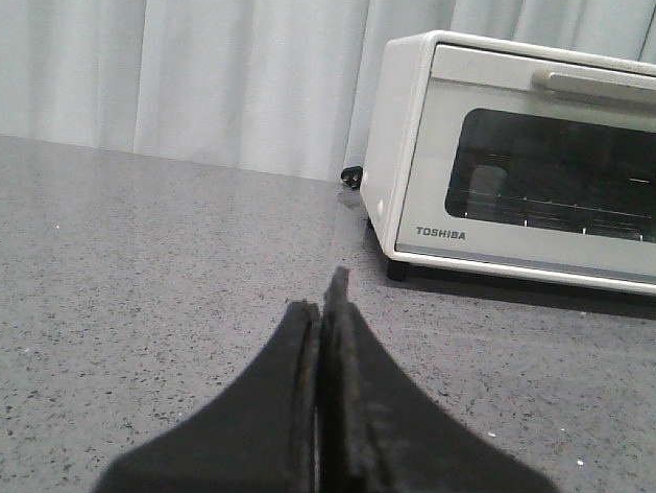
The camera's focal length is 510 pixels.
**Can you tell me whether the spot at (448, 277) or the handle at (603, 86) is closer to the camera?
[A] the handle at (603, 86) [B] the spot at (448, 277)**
A

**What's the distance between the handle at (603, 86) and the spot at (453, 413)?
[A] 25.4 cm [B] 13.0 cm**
A

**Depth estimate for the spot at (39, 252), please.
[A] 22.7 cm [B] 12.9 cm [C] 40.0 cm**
C

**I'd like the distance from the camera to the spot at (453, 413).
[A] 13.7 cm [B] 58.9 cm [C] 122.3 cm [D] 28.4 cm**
D

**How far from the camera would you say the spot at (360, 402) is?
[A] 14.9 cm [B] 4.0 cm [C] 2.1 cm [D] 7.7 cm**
D

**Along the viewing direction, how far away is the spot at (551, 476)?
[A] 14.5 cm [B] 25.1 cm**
B

